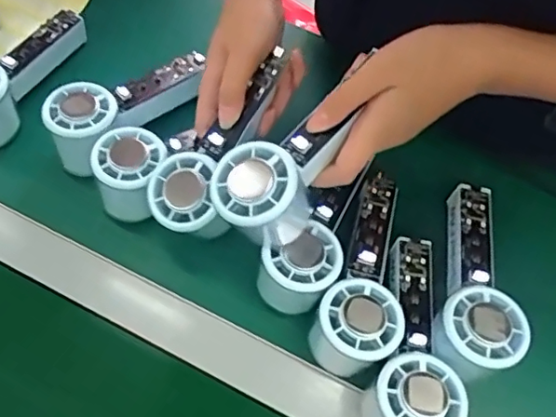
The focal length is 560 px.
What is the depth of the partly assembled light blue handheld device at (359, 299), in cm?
42.4
